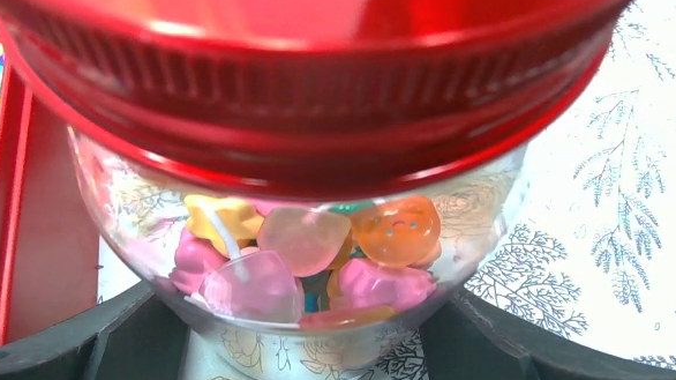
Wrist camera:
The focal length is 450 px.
Query: What distance is the red lid at (328, 68) from the camera at (cm)?
Result: It's about 4.1cm away.
Query: fingertips—the jar at (301, 120) distance (cm)?
Result: Close to 10.8cm.
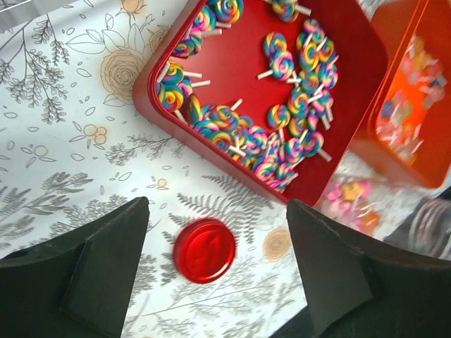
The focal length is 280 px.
Query: What distance is the red tray at (230, 59) from the camera at (cm)?
Result: It's about 25.2cm away.
Query: fingertips—the round red lid distance (cm)?
Result: Close to 12.6cm.
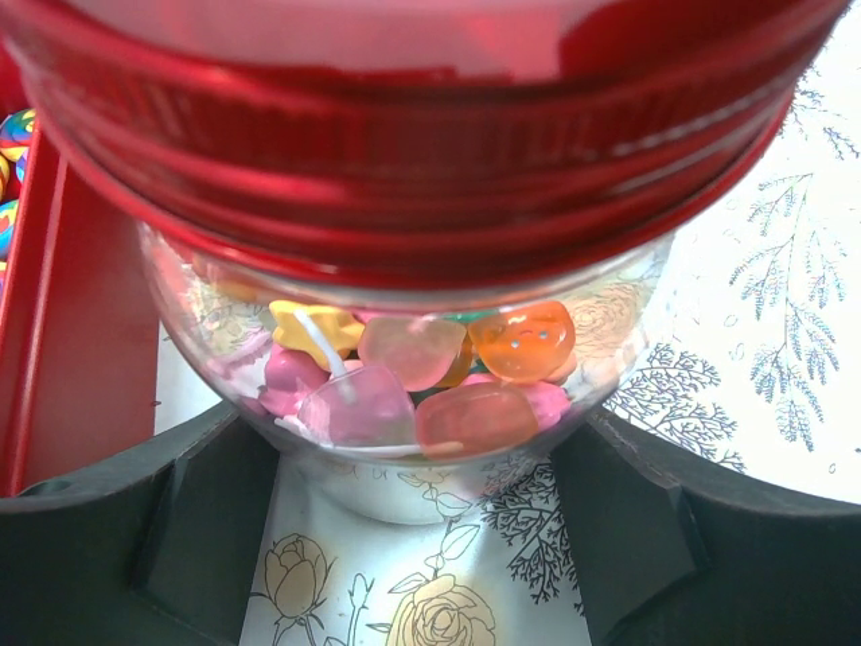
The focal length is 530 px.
Query: What distance is the red tray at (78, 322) from the camera at (cm)?
Result: It's about 11.9cm away.
Query: fingertips—the red lid at (347, 174) distance (cm)?
Result: Close to 11.0cm.
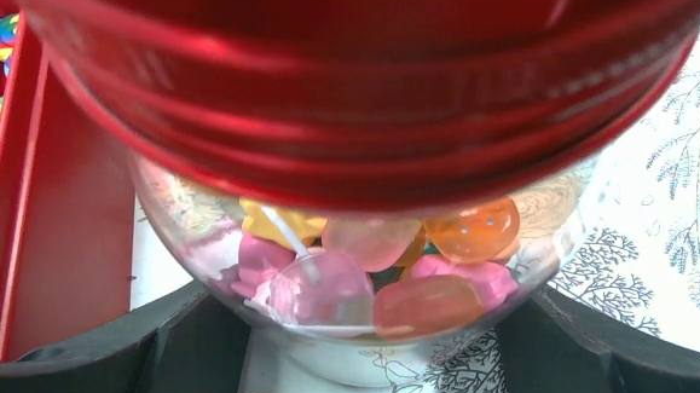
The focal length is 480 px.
Query: What distance is the red tray at (65, 184) from the camera at (cm)?
Result: It's about 12.3cm away.
